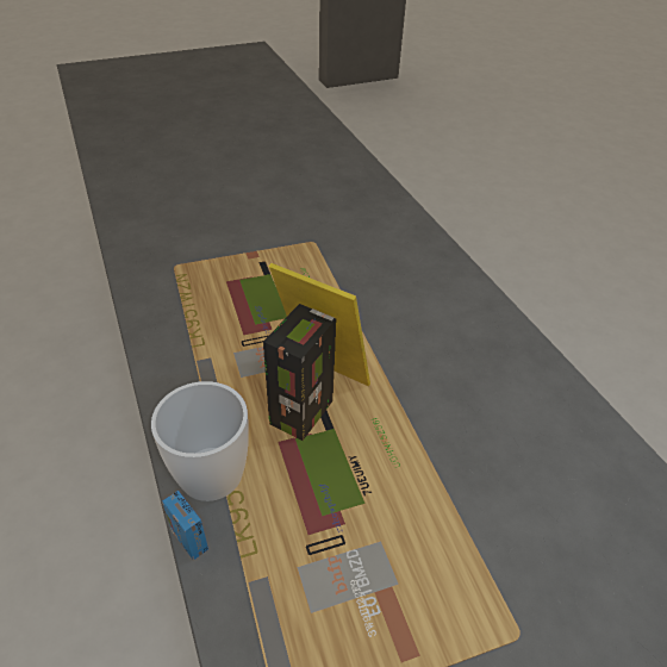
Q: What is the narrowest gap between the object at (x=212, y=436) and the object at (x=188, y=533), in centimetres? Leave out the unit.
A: 1.5
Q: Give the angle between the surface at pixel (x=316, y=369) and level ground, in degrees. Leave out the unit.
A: 90
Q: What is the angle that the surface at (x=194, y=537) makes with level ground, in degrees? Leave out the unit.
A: 90
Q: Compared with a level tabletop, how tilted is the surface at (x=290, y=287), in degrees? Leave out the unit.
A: 72
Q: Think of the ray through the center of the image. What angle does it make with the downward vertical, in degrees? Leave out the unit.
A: 46
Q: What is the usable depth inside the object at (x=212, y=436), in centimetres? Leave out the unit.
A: 10.3
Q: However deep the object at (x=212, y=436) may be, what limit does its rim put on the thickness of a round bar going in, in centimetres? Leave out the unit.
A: 9.1
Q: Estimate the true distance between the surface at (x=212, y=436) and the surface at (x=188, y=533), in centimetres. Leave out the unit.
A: 14.4
